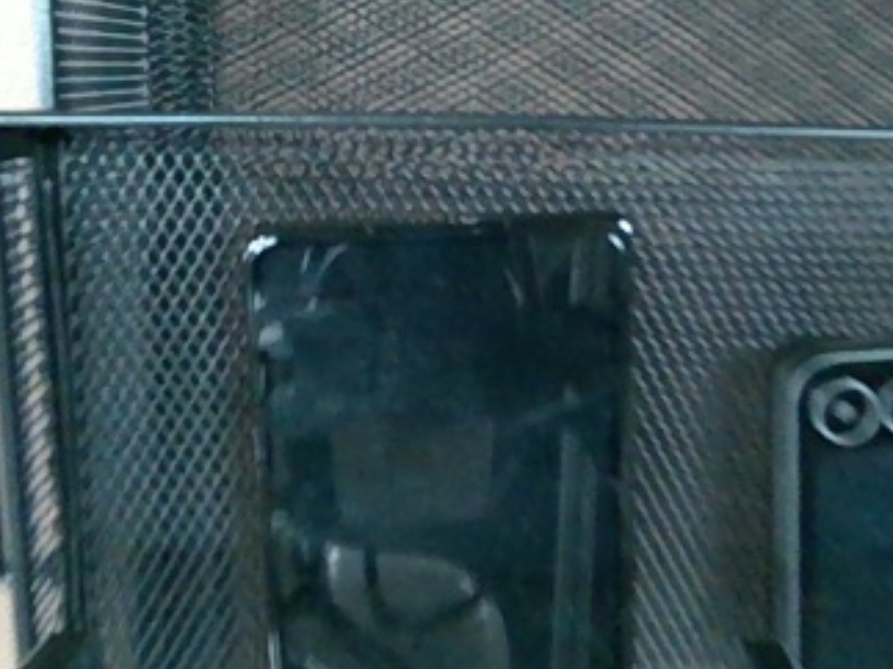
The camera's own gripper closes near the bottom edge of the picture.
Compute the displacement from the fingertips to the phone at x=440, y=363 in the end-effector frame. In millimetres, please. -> right: 0mm / up: 40mm / forward: 38mm
